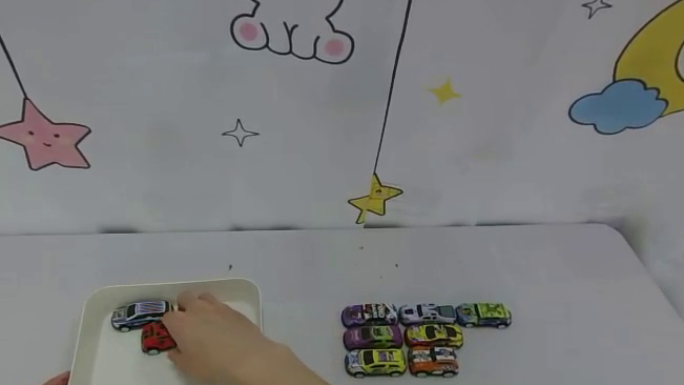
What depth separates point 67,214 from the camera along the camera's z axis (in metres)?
0.603

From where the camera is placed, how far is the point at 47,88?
0.491 m

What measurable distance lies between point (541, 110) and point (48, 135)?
0.542 meters

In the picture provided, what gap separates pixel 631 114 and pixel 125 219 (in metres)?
0.622

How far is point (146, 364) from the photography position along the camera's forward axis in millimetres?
490

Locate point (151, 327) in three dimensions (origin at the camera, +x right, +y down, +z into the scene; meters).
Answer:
(-0.204, 0.160, 0.506)

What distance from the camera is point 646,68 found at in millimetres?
549

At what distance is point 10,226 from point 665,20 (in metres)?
0.771

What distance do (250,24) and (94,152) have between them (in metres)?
0.237

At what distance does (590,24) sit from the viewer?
0.512 m

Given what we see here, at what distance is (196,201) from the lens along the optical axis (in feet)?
2.049

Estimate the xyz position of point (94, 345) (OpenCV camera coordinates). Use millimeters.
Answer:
(-259, 178, 493)

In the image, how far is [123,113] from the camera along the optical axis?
0.521 metres

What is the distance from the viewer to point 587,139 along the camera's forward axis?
0.626 m

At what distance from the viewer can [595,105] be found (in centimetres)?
58.2

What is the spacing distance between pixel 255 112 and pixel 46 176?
0.259m

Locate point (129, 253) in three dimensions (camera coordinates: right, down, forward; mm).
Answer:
(-279, 90, 632)
